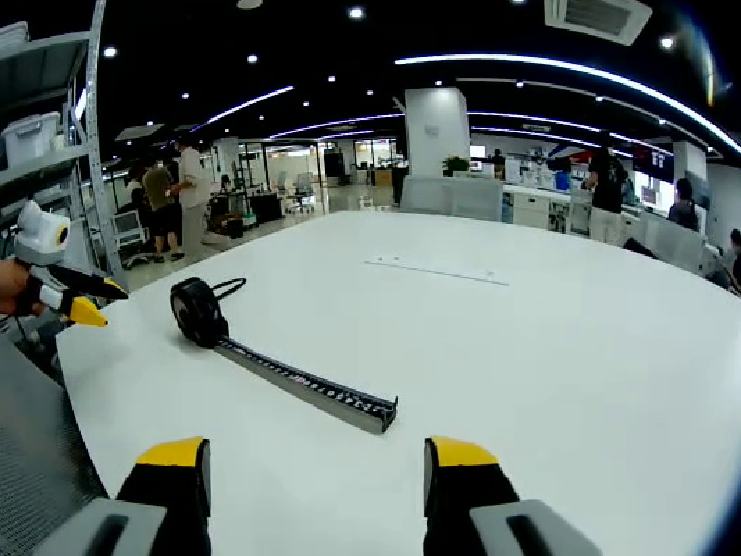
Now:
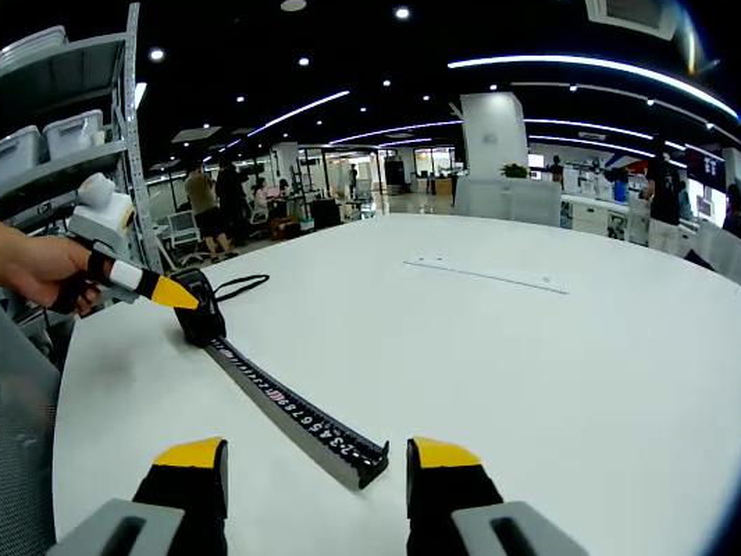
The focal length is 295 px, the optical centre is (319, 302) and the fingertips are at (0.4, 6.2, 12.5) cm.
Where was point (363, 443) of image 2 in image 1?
[377, 401]
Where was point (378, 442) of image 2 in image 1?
[389, 399]
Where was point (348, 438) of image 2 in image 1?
[365, 400]
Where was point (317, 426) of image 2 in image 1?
[340, 395]
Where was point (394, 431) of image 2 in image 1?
[393, 393]
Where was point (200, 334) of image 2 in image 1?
[206, 336]
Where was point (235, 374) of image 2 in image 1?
[253, 367]
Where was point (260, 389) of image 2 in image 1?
[283, 376]
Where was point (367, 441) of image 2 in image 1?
[380, 399]
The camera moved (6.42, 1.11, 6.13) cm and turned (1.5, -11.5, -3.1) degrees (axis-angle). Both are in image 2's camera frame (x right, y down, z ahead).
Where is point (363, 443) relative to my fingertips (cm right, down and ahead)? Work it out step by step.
Same point in image 1: (377, 401)
Lens distortion: small
Without the rotation = (377, 401) rotated by (-1.5, 11.5, 3.1) degrees = (437, 421)
Disparity in x = 437 - 363 = 74 px
Pixels from centre = 437 - 319 = 118 px
Depth = (focal length * move right - pixels from centre * move ahead) / disparity = (295 * 6.42 - 118 * 6.13) / 74 = (1893.9 - 723.34) / 74 = 1170.56 / 74 = 15.8 cm
Right of the camera: about 2.6 cm
Down from the camera: about 8.3 cm
From the fingertips = (right, down, depth) - fingertips = (2.6, 8.3, 15.8) - (0.4, 6.2, 12.5) = (2.2, 2.1, 3.3) cm
Between the fingers? no
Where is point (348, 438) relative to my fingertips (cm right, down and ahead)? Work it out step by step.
Same point in image 1: (365, 400)
Lens distortion: small
Without the rotation = (365, 400) rotated by (-1.5, 11.5, 3.1) degrees = (423, 418)
Disparity in x = 423 - 348 = 75 px
Pixels from centre = 423 - 319 = 104 px
Depth = (focal length * move right - pixels from centre * move ahead) / disparity = (295 * 6.42 - 104 * 6.13) / 75 = (1893.9 - 637.52) / 75 = 1256.38 / 75 = 16.8 cm
Right of the camera: about 1.8 cm
Down from the camera: about 8.5 cm
From the fingertips = (right, down, depth) - fingertips = (1.8, 8.5, 16.8) - (0.4, 6.2, 12.5) = (1.4, 2.3, 4.3) cm
Between the fingers? no
